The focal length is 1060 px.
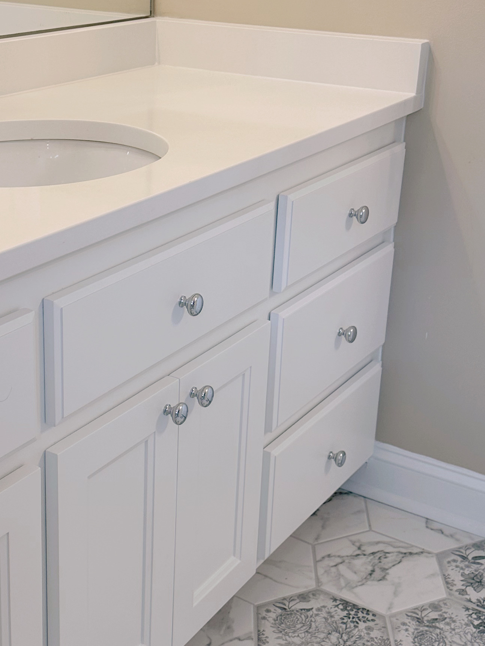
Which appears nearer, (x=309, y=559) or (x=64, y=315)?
(x=64, y=315)

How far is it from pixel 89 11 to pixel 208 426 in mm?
859

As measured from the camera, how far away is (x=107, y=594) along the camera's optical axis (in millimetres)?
1248

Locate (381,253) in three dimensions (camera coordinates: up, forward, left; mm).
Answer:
(120, 1851, -239)

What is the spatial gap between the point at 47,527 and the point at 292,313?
560 mm

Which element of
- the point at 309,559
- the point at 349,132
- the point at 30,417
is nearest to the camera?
the point at 30,417

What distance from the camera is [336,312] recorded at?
1708 millimetres

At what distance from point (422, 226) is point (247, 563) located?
68cm

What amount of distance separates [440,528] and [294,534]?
0.92ft

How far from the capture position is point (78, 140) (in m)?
1.52

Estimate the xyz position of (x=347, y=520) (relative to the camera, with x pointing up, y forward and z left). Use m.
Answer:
(-0.38, 2.04, -0.20)

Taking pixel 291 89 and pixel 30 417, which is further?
pixel 291 89

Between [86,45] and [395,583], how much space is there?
3.54 feet

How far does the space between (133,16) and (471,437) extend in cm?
100

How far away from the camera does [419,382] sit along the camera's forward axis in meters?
2.00

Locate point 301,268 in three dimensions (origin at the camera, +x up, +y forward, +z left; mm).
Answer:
(80, 1546, -85)

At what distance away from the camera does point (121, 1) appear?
76.0 inches

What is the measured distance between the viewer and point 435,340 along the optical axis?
1.96 metres

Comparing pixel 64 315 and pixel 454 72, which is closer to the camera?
pixel 64 315

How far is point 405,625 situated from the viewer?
5.74 ft

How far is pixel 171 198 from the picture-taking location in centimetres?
117

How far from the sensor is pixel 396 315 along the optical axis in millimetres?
1980

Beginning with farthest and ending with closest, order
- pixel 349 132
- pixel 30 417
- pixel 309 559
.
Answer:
pixel 309 559 → pixel 349 132 → pixel 30 417
